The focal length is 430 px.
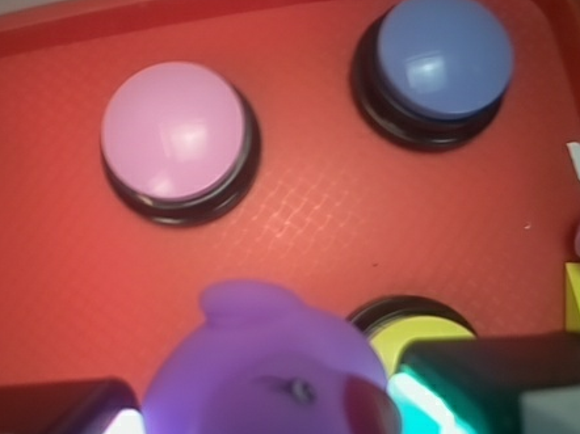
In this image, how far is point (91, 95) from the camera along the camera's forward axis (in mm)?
277

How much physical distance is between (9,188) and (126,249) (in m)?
0.087

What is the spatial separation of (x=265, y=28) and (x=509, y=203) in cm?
19.5

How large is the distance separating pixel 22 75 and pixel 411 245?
0.905 ft

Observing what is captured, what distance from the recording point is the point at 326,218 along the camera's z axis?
26.8 centimetres

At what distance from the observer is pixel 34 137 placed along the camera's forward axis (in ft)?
0.884

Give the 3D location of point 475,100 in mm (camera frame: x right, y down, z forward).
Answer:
(108, -68, 258)

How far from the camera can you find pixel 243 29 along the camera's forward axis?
0.292 m

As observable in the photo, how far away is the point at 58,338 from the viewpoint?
248 millimetres

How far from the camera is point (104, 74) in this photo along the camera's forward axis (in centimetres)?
28.0

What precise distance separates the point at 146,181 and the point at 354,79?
0.478ft

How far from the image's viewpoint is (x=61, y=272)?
0.838ft

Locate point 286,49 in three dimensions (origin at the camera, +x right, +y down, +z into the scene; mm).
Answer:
(-2, -110, 290)

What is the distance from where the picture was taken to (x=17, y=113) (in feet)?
0.892

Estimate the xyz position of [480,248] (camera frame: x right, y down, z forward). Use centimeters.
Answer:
(12.0, 1.9, 27.3)

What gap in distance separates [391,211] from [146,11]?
204 millimetres

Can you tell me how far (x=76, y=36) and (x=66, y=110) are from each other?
0.173 feet

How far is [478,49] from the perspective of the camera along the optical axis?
26.1 centimetres
